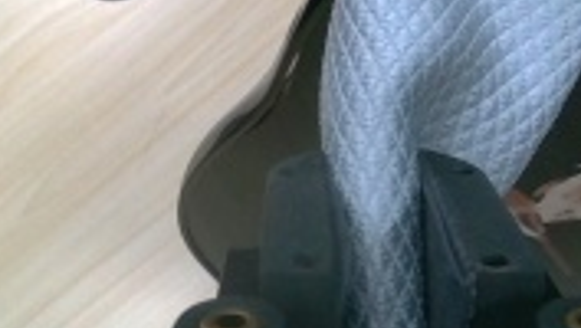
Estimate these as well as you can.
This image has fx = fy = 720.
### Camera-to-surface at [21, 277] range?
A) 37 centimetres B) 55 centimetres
A

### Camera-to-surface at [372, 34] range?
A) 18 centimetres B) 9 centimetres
B

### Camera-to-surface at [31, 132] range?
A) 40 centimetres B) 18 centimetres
A

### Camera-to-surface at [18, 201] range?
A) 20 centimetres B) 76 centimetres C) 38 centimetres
C

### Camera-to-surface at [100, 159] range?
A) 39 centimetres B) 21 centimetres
A

